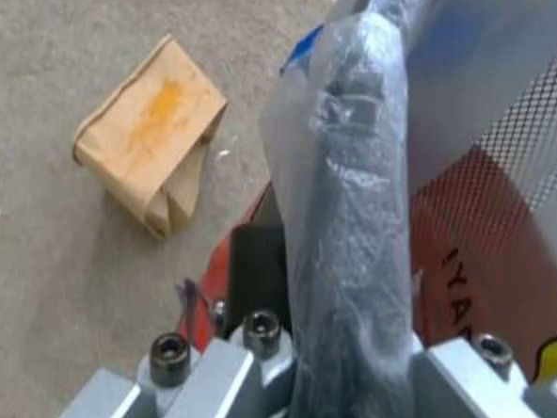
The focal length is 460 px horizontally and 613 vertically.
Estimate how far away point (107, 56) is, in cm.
51.8
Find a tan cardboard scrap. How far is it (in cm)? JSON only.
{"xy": [143, 139], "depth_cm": 40.2}
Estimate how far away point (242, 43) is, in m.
0.57
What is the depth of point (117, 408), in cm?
8.0
